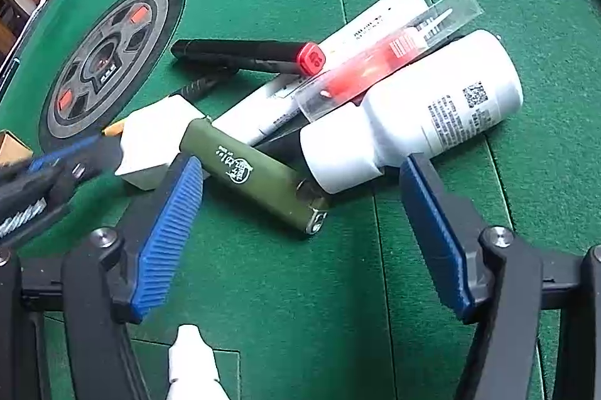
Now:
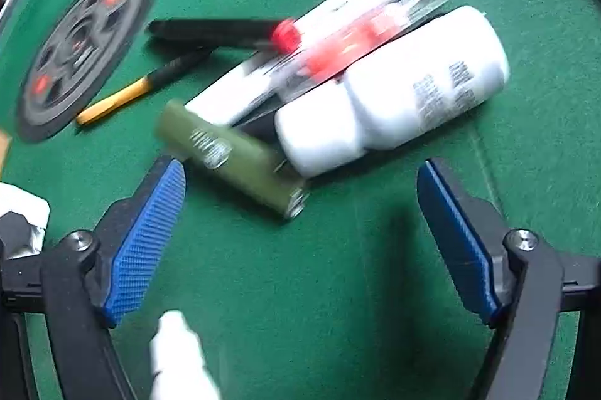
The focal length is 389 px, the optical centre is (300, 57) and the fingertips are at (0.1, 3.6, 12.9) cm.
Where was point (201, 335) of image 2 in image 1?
[216, 348]
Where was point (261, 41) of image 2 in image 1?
[285, 62]
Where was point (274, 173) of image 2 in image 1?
[295, 191]
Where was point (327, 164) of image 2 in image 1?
[347, 182]
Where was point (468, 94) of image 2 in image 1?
[484, 114]
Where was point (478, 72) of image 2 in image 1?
[494, 93]
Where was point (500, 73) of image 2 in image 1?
[516, 94]
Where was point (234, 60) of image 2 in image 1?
[258, 81]
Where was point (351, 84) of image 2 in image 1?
[371, 105]
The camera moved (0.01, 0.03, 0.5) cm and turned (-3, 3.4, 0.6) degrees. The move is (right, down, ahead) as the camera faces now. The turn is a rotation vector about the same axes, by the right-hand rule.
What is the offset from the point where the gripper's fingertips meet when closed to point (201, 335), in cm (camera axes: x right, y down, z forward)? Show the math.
Same point in image 1: (216, 348)
Lens distortion: too large to triangulate
Estimated depth ≈ 12.4 cm
Right of the camera ≈ -4.0 cm
Down from the camera ≈ 11.3 cm
From the fingertips = (right, down, depth) - fingertips = (-4.0, 11.3, 12.4) - (0.1, 3.6, 12.9) = (-4.1, 7.7, -0.5) cm
Would closing now pinch that exact spot? no
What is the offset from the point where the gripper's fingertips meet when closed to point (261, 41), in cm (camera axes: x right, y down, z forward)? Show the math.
Same point in image 1: (285, 62)
Lens distortion: small
With the camera's turn undone = (285, 62) rotated by (3, -3.4, -0.6) degrees = (262, 42)
Shift in x = 262 - 261 = 1 px, too small to triangulate
Estimated depth ≈ 17.1 cm
Right of the camera = (x - centre x) · depth / focal length = (261 - 300) · 17.1 / 389 = -1.7 cm
Down from the camera = (y - centre y) · depth / focal length = (41 - 57) · 17.1 / 389 = -0.7 cm
From the fingertips = (right, down, depth) - fingertips = (-1.7, -0.7, 17.1) - (0.1, 3.6, 12.9) = (-1.8, -4.3, 4.2) cm
Would closing now pinch that exact spot? no
